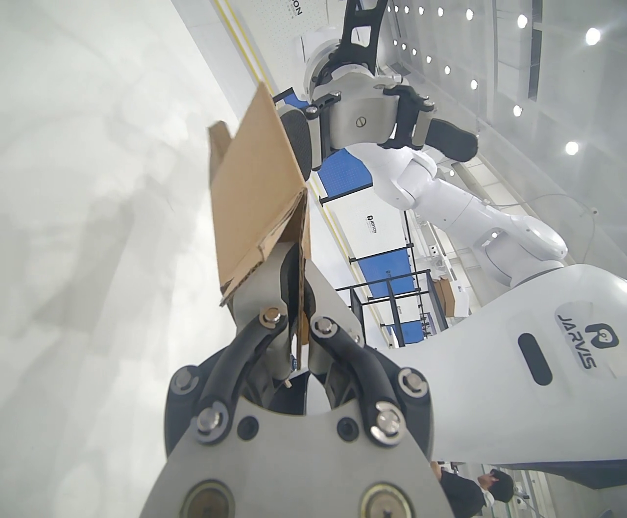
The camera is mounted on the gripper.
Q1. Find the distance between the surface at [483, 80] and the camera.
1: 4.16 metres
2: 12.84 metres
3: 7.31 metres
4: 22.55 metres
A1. 1

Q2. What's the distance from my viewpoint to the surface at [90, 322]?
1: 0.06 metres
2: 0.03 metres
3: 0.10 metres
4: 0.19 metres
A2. 4

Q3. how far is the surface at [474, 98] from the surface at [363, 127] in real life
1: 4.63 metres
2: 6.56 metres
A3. 2

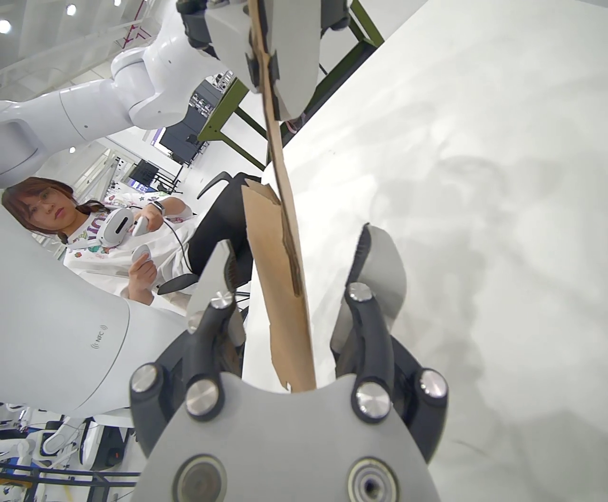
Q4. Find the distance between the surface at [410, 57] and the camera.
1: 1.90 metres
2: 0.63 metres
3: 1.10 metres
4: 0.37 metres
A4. 4

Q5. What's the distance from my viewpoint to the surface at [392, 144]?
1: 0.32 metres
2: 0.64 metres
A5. 1

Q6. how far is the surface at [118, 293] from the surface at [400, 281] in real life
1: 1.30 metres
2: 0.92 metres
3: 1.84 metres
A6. 2

